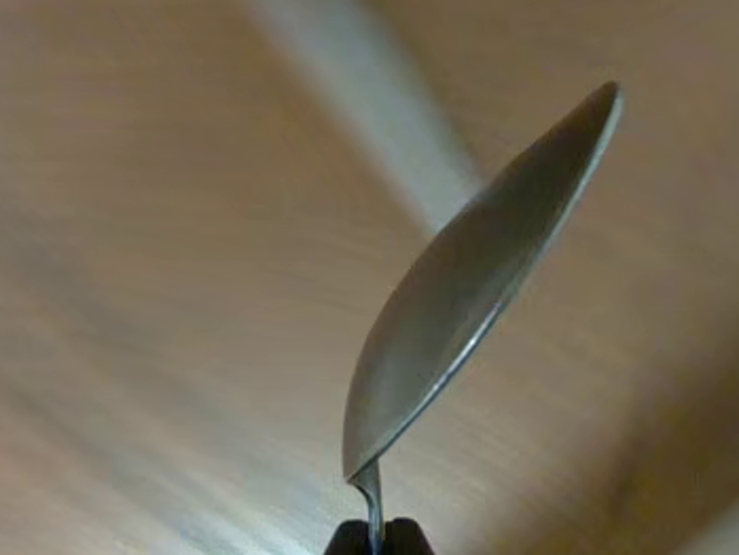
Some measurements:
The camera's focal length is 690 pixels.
What depth does the camera see the point at (34, 473) at?

16.9 cm

Find the distance between the point at (545, 344) and the camera.

18.2 cm

What depth does the camera see the point at (159, 467) at?

17.4 cm

How long would a straight line from the point at (331, 428) to the point at (545, 344) be?

6.1 cm

